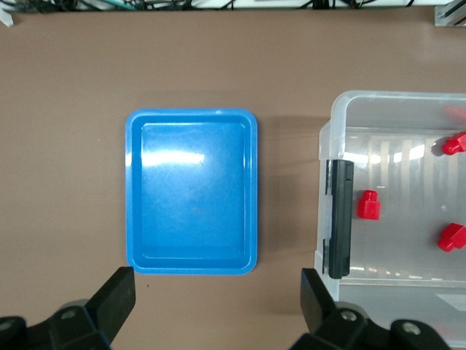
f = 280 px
Up or down, going by the wrist camera, to point the end effector at the blue tray @ (191, 158)?
In the picture, up.
Lateral offset, tool tip to the blue tray @ (191, 158)?
0.081 m to the left to line up with the blue tray @ (191, 158).
